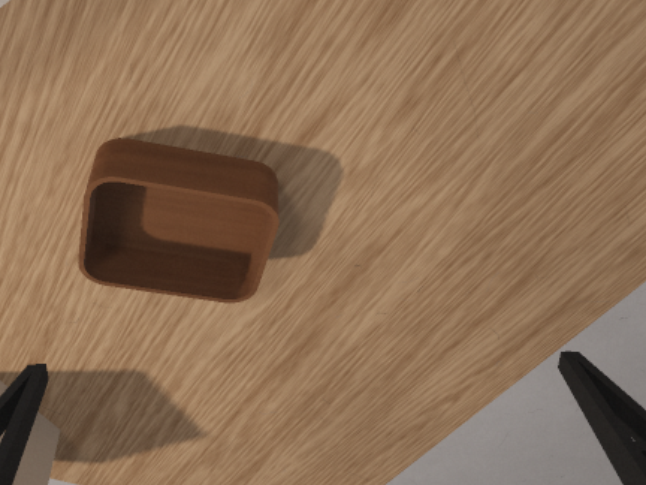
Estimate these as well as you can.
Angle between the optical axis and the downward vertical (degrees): 45
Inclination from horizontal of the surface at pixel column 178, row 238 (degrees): 0
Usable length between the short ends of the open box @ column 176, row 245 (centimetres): 7
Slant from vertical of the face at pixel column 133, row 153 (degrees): 0
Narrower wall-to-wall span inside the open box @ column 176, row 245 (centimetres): 5
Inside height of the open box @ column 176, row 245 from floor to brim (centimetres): 2
